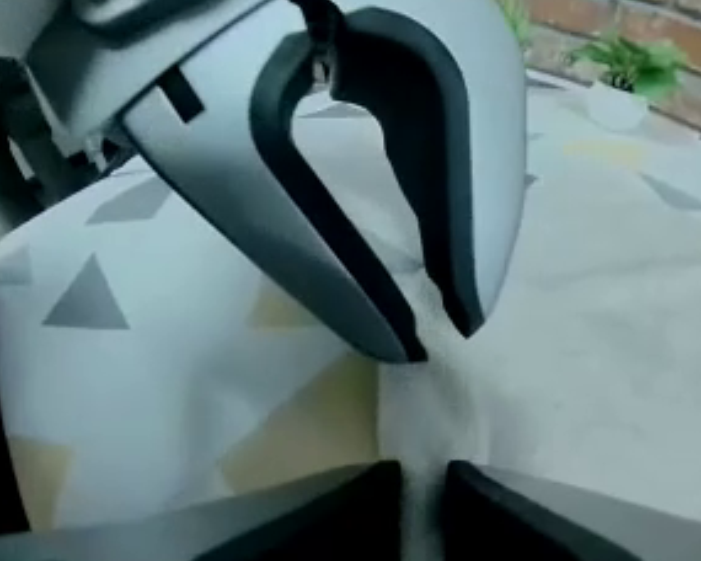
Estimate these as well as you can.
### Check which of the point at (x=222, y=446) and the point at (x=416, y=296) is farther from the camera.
The point at (x=416, y=296) lies farther out.

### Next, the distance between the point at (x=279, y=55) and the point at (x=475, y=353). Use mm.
They're about 124 mm apart.

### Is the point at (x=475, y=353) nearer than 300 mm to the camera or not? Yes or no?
Yes.

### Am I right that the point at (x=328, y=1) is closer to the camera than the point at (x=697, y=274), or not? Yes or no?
Yes.

